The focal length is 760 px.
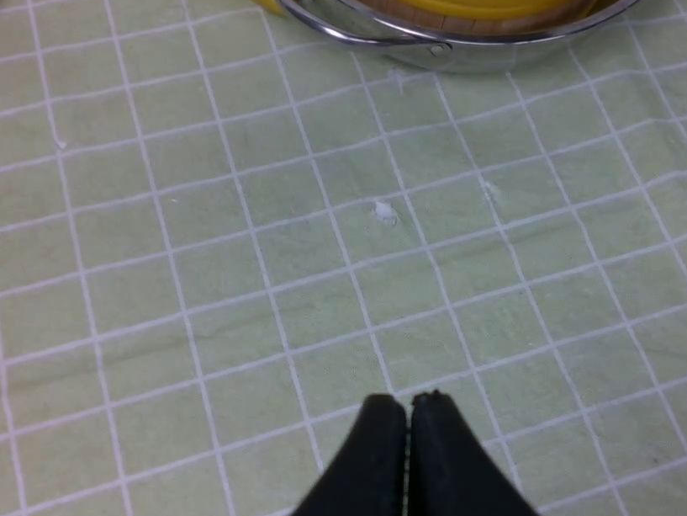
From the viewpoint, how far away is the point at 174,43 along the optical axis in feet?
1.622

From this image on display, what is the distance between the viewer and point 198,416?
398mm

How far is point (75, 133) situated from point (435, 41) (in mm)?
220

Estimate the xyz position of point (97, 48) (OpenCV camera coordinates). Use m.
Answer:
(-0.154, -0.132, 0.491)

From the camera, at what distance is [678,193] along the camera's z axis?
1.505 feet

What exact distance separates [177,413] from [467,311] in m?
0.165

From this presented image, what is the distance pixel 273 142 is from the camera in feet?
1.527

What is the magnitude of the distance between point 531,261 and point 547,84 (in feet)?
0.420

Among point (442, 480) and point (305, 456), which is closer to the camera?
point (442, 480)

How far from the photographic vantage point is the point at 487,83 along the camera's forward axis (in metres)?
0.488

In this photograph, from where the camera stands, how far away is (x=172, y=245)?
1.433 ft

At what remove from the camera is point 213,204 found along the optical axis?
44.8 centimetres

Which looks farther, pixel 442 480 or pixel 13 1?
pixel 13 1

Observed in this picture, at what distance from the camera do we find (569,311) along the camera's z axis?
1.396 ft

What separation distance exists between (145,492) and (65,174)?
0.190 meters

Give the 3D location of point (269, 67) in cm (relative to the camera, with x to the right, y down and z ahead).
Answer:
(-4.7, -12.1, 48.8)

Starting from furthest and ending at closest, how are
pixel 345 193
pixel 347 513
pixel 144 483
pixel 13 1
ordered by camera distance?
pixel 13 1 > pixel 345 193 > pixel 144 483 > pixel 347 513

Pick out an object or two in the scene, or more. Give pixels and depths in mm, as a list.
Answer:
- pot [492, 47]: 428 mm
